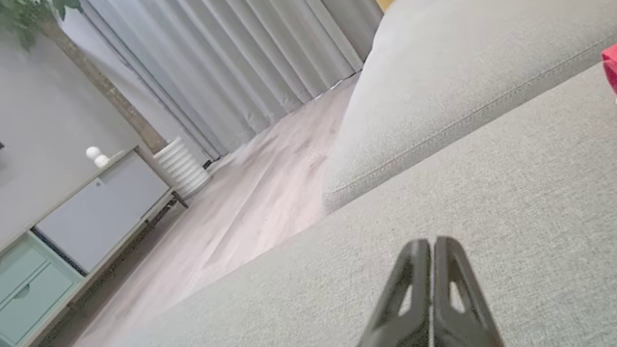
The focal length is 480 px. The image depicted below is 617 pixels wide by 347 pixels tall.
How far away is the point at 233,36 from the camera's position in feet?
12.85

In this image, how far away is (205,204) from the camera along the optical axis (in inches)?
120.32

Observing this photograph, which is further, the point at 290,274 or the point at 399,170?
the point at 399,170

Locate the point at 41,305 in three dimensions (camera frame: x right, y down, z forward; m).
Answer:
(-1.113, 0.569, 2.280)

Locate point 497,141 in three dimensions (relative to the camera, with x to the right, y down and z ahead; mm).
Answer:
(155, -28, 374)

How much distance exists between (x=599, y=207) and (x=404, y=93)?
1.799ft

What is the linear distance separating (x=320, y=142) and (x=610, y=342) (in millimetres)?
2419

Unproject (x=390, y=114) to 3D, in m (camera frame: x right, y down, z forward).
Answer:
(0.124, -0.091, 0.724)

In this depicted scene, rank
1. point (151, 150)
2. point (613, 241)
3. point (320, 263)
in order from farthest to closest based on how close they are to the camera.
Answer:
point (151, 150) → point (320, 263) → point (613, 241)

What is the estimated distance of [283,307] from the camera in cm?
36.1

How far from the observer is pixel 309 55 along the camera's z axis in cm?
382.3

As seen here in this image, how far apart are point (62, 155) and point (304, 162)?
1.63m

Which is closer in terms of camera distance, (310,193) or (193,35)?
(310,193)

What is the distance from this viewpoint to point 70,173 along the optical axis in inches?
126.48

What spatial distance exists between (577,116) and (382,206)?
0.18 meters

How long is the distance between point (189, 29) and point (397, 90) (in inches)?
136.36

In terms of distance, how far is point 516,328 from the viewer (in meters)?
0.20

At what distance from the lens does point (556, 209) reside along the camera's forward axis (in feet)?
0.80

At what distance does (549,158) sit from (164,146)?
3.57 meters

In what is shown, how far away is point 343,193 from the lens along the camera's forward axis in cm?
68.4

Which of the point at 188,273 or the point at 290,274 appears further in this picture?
the point at 188,273

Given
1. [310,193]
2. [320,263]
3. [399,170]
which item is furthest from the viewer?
[310,193]

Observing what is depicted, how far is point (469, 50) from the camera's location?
726 mm
